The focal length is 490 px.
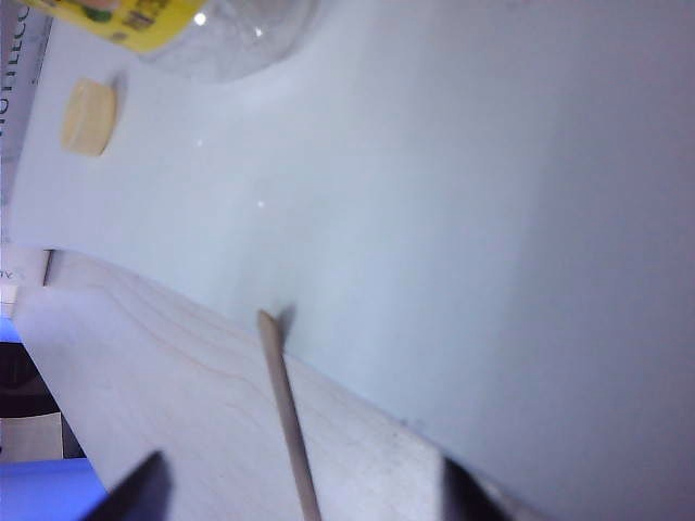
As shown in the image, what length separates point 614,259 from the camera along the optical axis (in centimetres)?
5.7

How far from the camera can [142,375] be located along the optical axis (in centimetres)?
29.5

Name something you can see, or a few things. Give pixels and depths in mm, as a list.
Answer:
- bottle (196, 33): 113 mm

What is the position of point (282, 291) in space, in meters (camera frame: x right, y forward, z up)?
(-0.015, 0.106, -0.007)

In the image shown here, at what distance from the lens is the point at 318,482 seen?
6.74 inches

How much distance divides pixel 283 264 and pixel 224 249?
0.093 feet

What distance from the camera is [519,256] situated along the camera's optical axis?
66mm

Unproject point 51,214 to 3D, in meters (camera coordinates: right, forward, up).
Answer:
(-0.171, 0.281, 0.025)

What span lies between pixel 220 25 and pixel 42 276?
0.48 m

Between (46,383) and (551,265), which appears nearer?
(551,265)

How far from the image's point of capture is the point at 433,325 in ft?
0.25

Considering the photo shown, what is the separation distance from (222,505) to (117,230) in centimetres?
12.3

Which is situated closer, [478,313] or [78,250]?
[478,313]

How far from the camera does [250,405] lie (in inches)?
8.26

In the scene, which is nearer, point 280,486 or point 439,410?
point 439,410

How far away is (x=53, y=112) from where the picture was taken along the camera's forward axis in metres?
0.32

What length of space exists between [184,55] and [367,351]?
0.09m

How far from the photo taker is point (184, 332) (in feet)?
0.87
